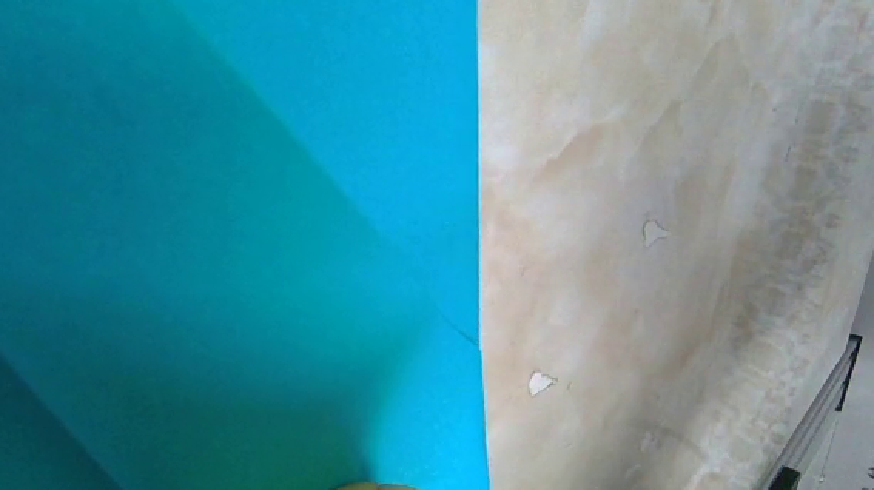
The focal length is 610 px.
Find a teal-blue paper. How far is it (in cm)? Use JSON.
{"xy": [102, 196], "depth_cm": 5.3}
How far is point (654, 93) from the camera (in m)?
0.129
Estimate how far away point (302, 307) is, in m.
0.072
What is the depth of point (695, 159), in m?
0.155
